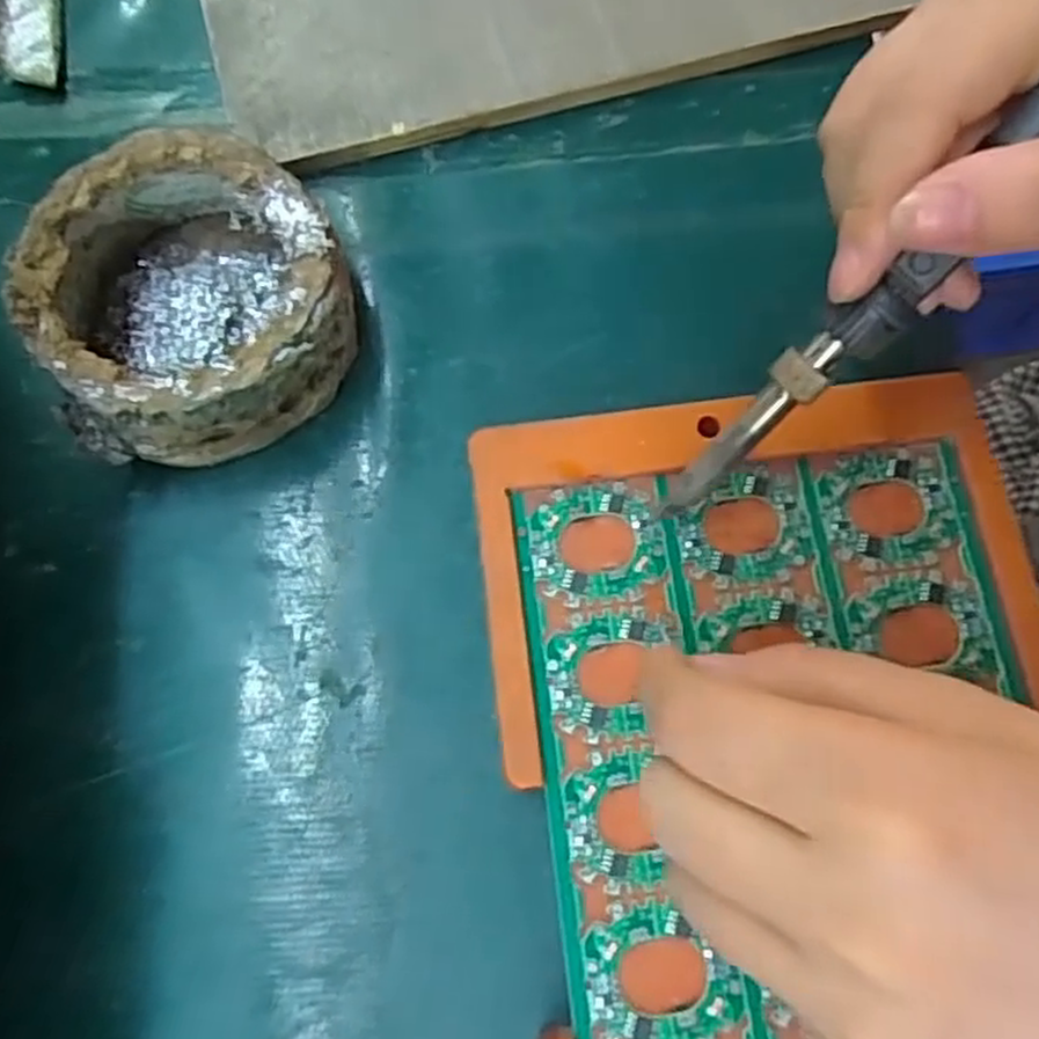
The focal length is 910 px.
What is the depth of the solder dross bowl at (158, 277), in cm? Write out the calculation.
Edge pixels: (3, 297), (356, 297)
Real span ≈ 10.0 cm
Span in the image = 356 − 3 = 353 px
Distance from the camera = focal length × real span / span in the image = 910 × 10.0 / 353 = 25.8 cm
